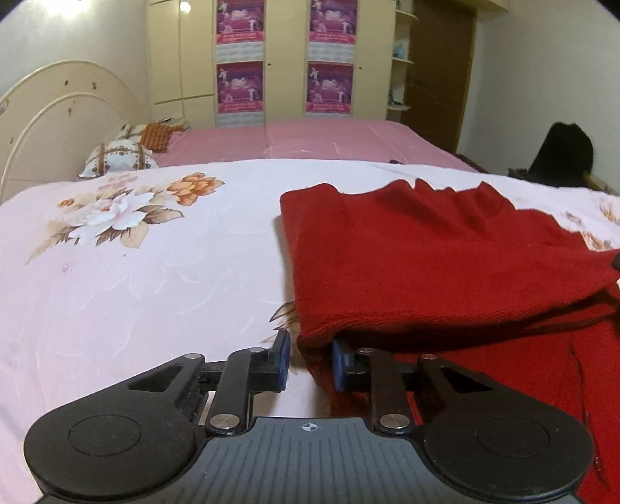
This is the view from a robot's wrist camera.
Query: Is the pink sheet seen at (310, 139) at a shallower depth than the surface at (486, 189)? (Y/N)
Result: N
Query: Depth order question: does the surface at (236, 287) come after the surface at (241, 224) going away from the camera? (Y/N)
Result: N
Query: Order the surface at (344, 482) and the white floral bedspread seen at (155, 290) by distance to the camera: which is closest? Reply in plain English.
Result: Of the two, the surface at (344, 482) and the white floral bedspread seen at (155, 290), the one nearest the camera is the surface at (344, 482).
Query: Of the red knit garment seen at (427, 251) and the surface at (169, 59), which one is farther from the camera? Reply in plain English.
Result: Between the surface at (169, 59) and the red knit garment seen at (427, 251), the greater distance from the camera belongs to the surface at (169, 59).
